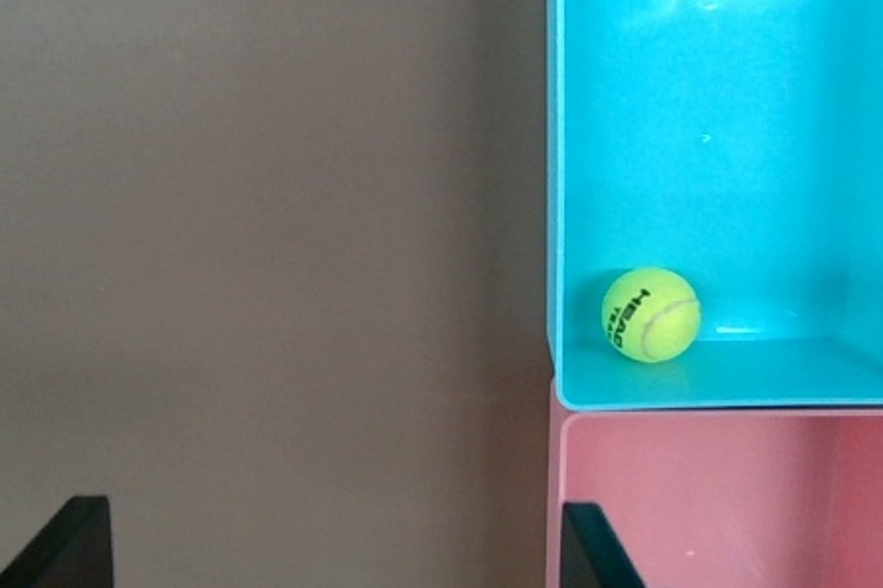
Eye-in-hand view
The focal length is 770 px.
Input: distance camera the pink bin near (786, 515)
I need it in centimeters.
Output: Close to 59.8 cm.
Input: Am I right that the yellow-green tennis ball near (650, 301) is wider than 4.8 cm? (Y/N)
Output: Y.
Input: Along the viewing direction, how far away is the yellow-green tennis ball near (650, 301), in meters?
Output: Approximately 0.523 m.
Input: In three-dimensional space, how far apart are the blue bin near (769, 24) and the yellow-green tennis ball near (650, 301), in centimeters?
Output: Just about 21.2 cm.
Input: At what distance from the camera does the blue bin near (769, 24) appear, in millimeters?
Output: Somewhere near 532 mm.
